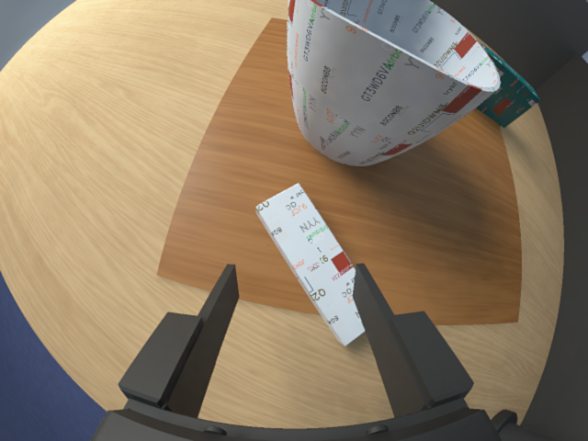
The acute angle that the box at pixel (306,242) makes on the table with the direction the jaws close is 58°.
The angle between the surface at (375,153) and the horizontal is 77°.
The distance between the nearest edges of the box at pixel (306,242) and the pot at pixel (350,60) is 0.039 m.
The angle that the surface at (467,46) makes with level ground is 89°.
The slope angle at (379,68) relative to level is 88°.
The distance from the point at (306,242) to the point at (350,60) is 0.120 m.
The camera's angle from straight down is 17°.
